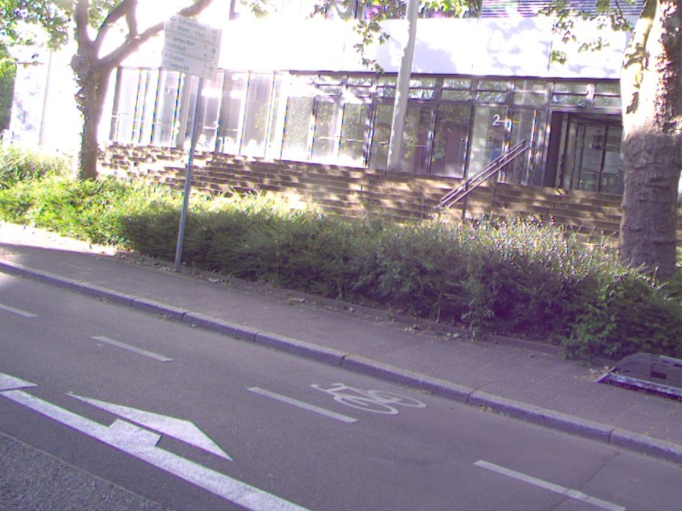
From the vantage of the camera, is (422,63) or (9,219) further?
(422,63)

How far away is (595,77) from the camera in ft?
68.5

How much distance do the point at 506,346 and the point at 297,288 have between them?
3.21 meters

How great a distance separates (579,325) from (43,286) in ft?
21.7

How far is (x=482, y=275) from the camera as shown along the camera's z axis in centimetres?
886

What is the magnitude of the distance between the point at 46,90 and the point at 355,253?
22.7 metres

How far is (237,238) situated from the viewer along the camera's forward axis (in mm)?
11678

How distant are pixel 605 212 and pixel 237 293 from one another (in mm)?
9008

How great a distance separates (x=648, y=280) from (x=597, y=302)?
2.14 ft

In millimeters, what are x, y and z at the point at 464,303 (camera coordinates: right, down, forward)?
(1465, 537, 9053)

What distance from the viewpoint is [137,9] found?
15785 mm

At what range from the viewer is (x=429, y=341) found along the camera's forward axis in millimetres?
8656

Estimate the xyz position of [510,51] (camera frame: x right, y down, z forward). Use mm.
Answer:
(5047, -5841, 22437)

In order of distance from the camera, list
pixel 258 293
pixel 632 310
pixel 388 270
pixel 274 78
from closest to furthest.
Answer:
pixel 632 310 < pixel 388 270 < pixel 258 293 < pixel 274 78

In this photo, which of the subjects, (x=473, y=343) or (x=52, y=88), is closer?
(x=473, y=343)

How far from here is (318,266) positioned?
10.4 m

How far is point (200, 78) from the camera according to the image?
11.3m

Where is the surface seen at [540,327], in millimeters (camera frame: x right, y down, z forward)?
(2260, 785, 8680)

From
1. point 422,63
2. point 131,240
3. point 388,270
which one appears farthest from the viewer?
point 422,63

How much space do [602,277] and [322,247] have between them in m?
3.95

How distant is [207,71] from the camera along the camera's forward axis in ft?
37.4

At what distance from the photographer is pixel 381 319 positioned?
9.60 m

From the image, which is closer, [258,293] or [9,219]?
[258,293]
